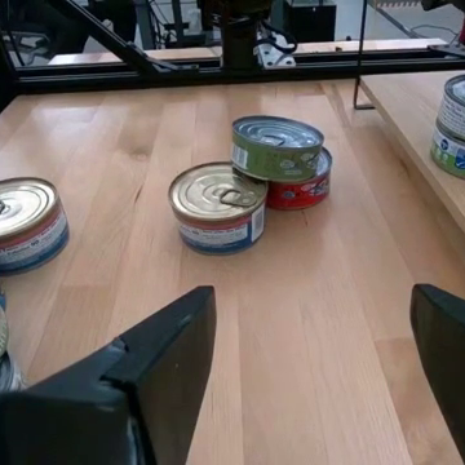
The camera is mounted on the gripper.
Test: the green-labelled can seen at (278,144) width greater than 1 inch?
Yes
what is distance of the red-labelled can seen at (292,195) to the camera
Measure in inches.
15.6 inches.
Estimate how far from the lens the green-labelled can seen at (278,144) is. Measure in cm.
It's 36.4 centimetres away.
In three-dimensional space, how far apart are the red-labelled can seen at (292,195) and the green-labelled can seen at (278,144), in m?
About 0.055 metres.
